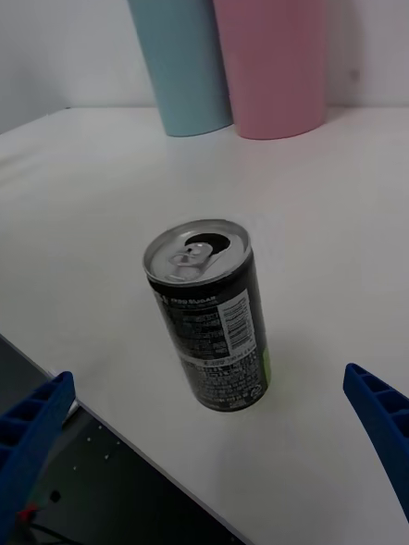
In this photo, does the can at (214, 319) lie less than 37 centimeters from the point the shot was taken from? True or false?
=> True.
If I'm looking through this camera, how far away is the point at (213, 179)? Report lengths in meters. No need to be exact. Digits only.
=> 0.48
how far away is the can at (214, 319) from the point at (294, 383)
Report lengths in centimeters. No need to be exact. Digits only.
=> 9
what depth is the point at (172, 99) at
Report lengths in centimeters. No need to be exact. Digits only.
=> 62
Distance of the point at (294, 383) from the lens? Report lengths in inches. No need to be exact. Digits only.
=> 9
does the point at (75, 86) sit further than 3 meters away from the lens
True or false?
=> False.
